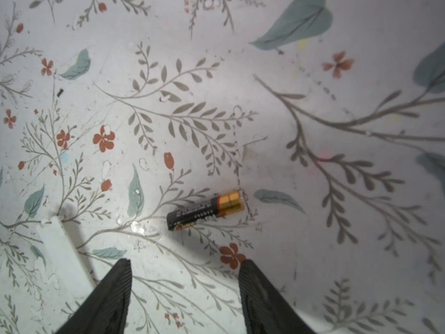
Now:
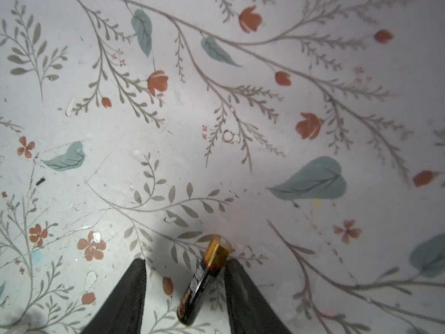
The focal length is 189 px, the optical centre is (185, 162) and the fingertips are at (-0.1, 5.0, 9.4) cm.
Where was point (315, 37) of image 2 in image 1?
out of view
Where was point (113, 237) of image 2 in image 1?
[119, 126]
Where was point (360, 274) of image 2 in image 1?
[356, 108]
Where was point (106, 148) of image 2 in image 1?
[106, 48]
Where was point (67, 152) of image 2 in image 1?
[76, 61]
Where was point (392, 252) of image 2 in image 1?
[391, 75]
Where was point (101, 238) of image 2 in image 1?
[110, 129]
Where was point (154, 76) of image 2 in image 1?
out of view
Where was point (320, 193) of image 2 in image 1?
[304, 32]
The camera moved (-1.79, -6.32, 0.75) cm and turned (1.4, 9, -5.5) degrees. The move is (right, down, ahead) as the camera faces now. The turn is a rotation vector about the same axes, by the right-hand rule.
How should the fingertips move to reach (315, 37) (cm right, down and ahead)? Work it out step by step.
Same point in image 1: out of view, so can't triangulate
Depth: about 8.8 cm
Right of the camera: about 6.0 cm
Down from the camera: about -5.5 cm
Offset = (right, down, depth) - fingertips = (6.0, -5.5, 8.8) - (-0.1, 5.0, 9.4) = (6.1, -10.5, -0.6) cm
Between the fingers? no
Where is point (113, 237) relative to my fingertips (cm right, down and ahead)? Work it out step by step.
Same point in image 1: (119, 126)
Lens distortion: small
Corrected for the turn = (119, 126) rotated by (-1.4, -9, 5.5) degrees = (88, 120)
Parallax in y = 120 - 237 = -117 px
Pixels from centre = 120 - 162 = -42 px
Depth = (focal length * move down - pixels from centre * move ahead) / parallax = (189 * (-6.32) - (-42) * 0.75) / (-117) = (-1194.48 - (-31.5)) / (-117) = -1162.98 / (-117) = 9.9 cm
Right of the camera: about -3.8 cm
Down from the camera: about 3.7 cm
Offset = (right, down, depth) - fingertips = (-3.8, 3.7, 9.9) - (-0.1, 5.0, 9.4) = (-3.7, -1.3, 0.5) cm
Between the fingers? maybe
